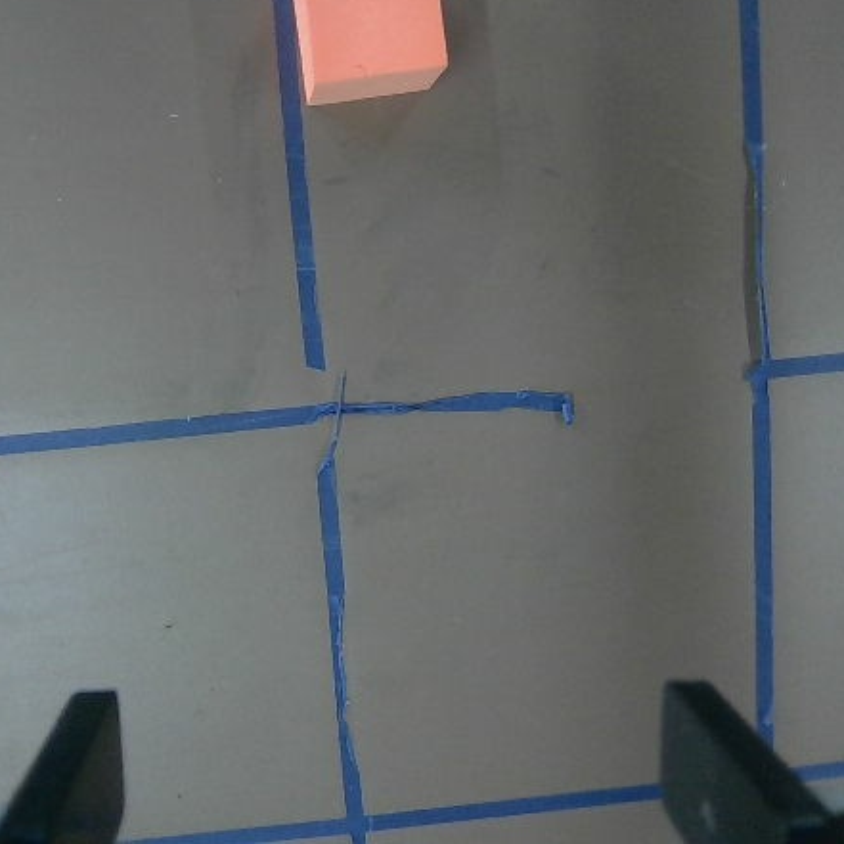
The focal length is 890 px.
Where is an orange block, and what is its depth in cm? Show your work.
Position in the image: (368, 12)
Endpoints: (298, 23), (440, 5)
Span in the image = √((440 - 298)² + (23 - 5)²) = 143 px
Actual span ≈ 6.4 cm
Depth = focal length · actual span / span in the image = 890 · 6.4 / 143 = 39.8 cm
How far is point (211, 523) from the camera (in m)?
0.482
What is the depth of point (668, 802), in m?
0.144
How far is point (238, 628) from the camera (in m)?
0.490
